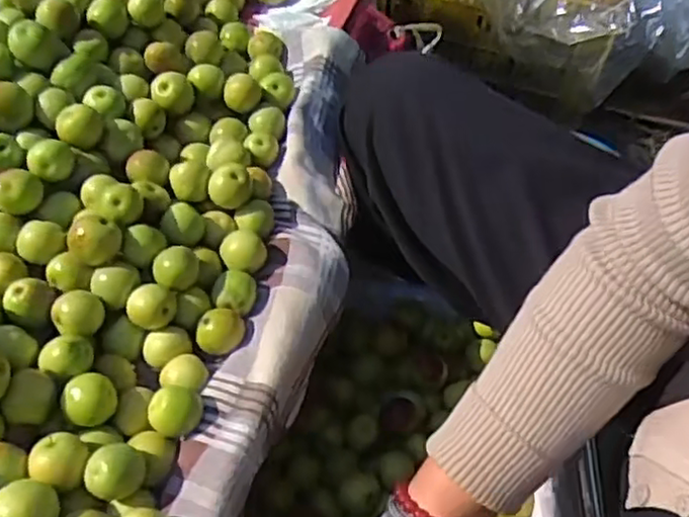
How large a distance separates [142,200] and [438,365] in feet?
1.02

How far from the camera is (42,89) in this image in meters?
0.56

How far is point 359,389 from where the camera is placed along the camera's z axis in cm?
65.9

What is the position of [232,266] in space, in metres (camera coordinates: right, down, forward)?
(-0.085, 0.006, 0.527)

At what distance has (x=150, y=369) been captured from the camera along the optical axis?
489 mm

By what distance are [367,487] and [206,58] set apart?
1.352 ft

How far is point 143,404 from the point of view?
1.513 ft

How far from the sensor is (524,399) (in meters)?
0.39

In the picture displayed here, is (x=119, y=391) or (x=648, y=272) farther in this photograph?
(x=119, y=391)

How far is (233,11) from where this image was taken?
2.380 ft

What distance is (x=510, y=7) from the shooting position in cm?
102.2

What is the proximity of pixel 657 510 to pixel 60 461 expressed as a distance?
1.093 feet

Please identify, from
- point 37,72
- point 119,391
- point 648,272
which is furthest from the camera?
point 37,72

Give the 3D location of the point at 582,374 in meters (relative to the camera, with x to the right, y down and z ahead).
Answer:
(0.132, 0.064, 0.386)

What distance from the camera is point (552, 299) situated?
391mm

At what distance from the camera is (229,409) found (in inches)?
17.89

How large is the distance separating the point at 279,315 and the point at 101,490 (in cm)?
16.4

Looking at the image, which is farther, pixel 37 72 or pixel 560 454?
pixel 37 72

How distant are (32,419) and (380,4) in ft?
2.82

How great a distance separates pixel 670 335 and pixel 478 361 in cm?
29.2

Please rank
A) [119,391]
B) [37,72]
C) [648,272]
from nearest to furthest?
1. [648,272]
2. [119,391]
3. [37,72]

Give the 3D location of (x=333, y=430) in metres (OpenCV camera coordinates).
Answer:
(-0.010, 0.153, 0.623)

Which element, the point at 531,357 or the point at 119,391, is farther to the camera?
the point at 119,391
